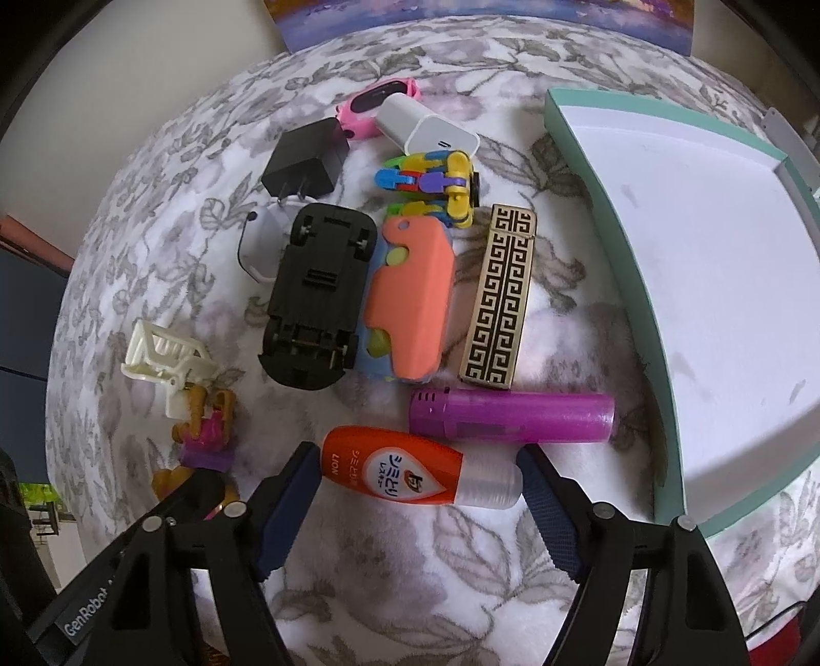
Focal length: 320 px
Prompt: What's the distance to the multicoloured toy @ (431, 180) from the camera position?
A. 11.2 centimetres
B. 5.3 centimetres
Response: A. 11.2 centimetres

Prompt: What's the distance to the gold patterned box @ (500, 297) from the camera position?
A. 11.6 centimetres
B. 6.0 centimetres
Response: A. 11.6 centimetres

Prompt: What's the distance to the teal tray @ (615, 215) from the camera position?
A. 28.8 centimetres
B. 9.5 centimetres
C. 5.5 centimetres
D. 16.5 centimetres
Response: B. 9.5 centimetres

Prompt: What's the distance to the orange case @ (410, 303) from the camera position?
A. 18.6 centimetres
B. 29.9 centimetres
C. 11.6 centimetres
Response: C. 11.6 centimetres

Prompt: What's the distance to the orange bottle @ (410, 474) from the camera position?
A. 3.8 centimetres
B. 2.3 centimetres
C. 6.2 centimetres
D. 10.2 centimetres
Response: D. 10.2 centimetres

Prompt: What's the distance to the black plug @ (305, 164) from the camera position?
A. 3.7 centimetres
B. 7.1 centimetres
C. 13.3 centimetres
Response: C. 13.3 centimetres

